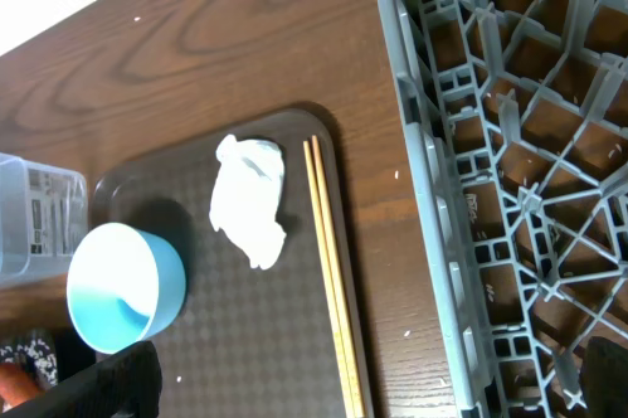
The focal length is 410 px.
The brown serving tray lies at roughly 37.6 centimetres from the camera.
The real-world width of the light-blue cup at <127, 270> is close to 12.1 centimetres.
The light-blue cup at <127, 270> appears at a camera distance of 42.3 centimetres.
